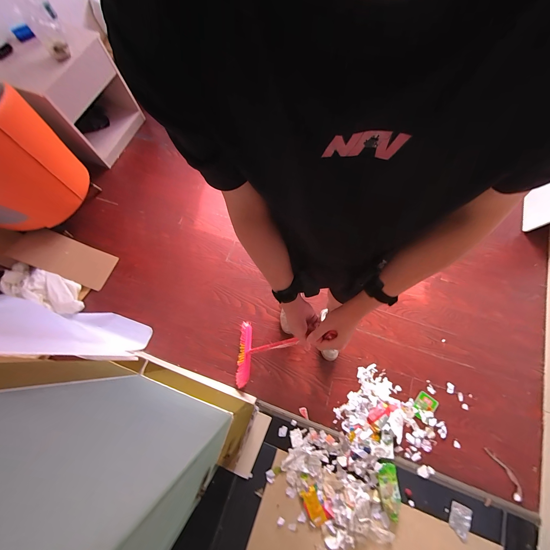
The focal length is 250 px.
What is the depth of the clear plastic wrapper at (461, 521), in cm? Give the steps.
Endpoints: (466, 506), (460, 540)
Real size ~ 15.1 cm
Size in the image = sqrt((466 - 460)**2 + (540 - 506)**2) = 35 px
Distance from the camera = focal length * real size / size in the image = 250 * 15.1 / 35 = 107.9 cm
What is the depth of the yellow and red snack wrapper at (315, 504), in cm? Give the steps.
Endpoints: (305, 490), (323, 524)
Real size ~ 17.6 cm
Size in the image = sqrt((323 - 305)**2 + (524 - 490)**2) = 38 px
Distance from the camera = focal length * real size / size in the image = 250 * 17.6 / 38 = 115.8 cm
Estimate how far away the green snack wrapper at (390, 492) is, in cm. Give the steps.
Endpoints: (385, 461), (395, 523)
Real size ~ 28.3 cm
Size in the image = sqrt((395 - 385)**2 + (523 - 461)**2) = 63 px
Distance from the camera = focal length * real size / size in the image = 250 * 28.3 / 63 = 112.3 cm
